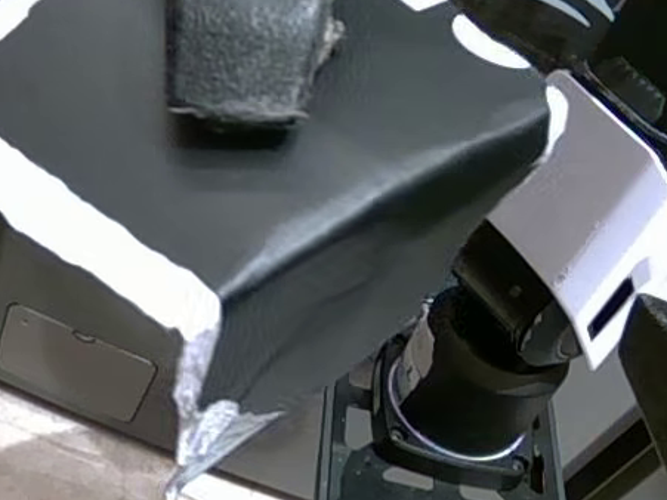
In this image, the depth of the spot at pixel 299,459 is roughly 1094 millimetres.
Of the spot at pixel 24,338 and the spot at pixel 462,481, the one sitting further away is the spot at pixel 24,338.
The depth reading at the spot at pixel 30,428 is 1060 millimetres.
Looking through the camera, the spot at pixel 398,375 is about 578 millimetres away.
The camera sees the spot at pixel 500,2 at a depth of 732 millimetres.
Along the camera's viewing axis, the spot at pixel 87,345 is 965 millimetres out.
